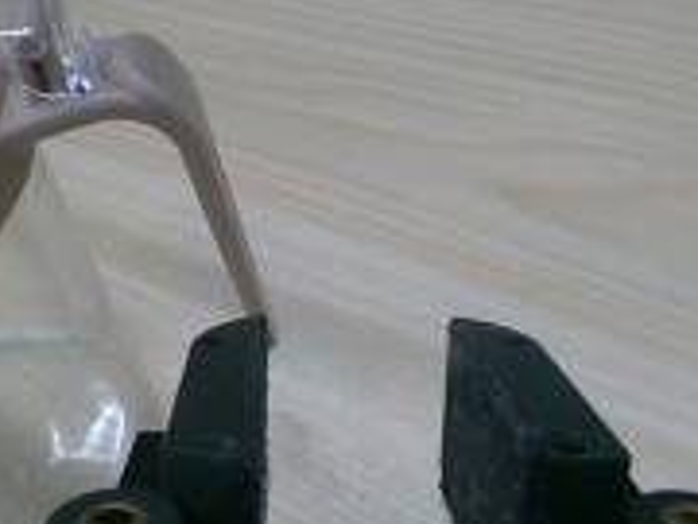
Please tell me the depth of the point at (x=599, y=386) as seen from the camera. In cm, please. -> 18 cm
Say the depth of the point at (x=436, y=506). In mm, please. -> 167 mm
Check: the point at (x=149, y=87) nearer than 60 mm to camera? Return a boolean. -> false
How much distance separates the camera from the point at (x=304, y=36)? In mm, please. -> 291 mm
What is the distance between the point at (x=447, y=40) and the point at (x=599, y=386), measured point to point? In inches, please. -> 5 in
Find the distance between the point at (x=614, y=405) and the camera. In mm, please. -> 179 mm
